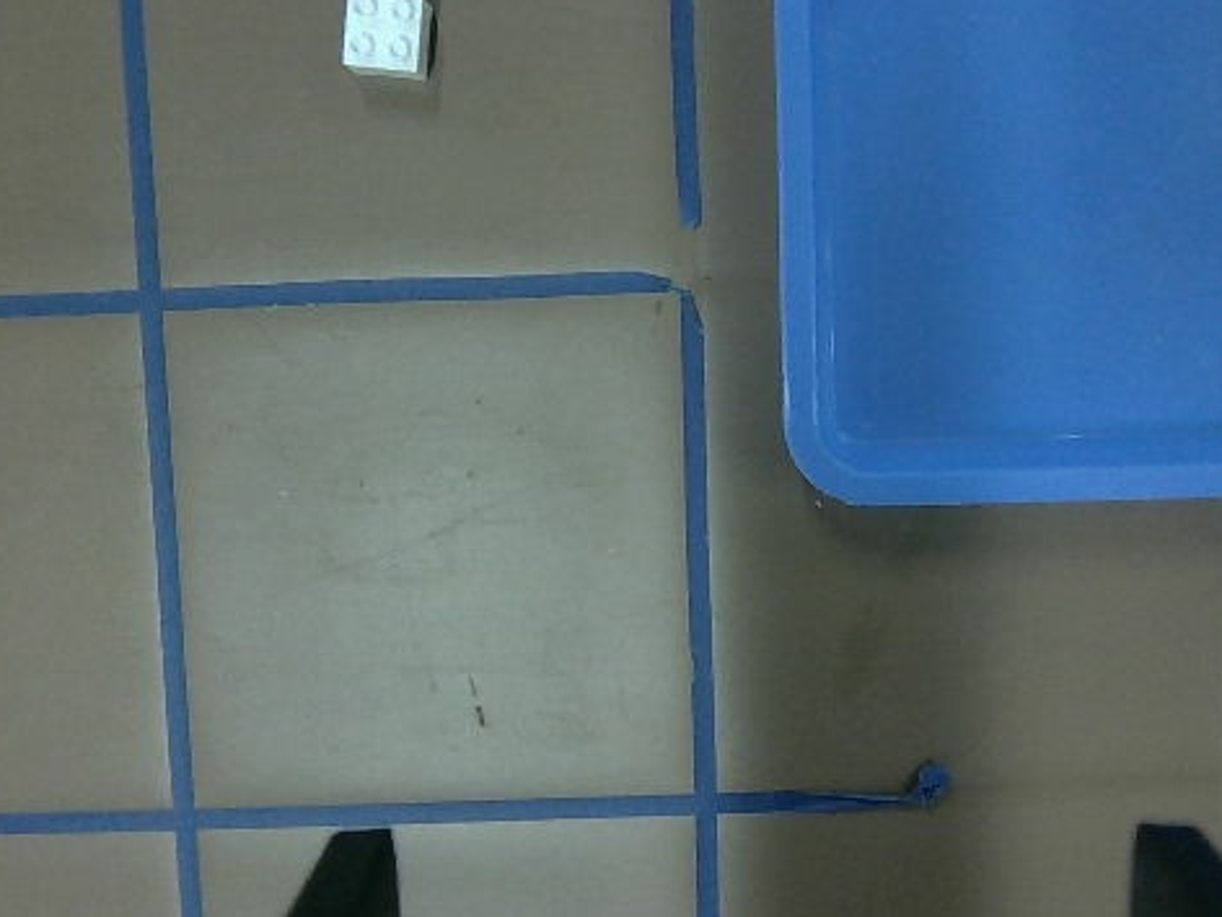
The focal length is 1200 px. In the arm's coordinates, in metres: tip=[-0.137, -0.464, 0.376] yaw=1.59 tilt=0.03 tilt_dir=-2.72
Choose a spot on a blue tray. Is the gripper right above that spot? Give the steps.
Blue tray: at (1140, 221)
Where the gripper would land: (717, 474)
Offset right in the image ≈ 0.187 m
Offset up in the image ≈ 0.110 m
Image right, in the arm's axes = (cos(yaw), sin(yaw)) = (cos(1.59), sin(1.59)) = (-0.019, 1.000)
Image up, in the arm's axes = (-sin(yaw), cos(yaw)) = (-1.000, -0.019)
Move = offset right · image right + offset up · image up = 0.187 · (-0.019, 1.000) + 0.110 · (-1.000, -0.019) = (-0.114, 0.185) m
Target = tip + move = (-0.137, -0.464) + (-0.114, 0.185) = (-0.251, -0.279) m
Distance to move = √((-0.114)² + 0.185²) = 0.217 m
Lined up (within 0.02 m)? 0.217 ≥ 0.02, so no
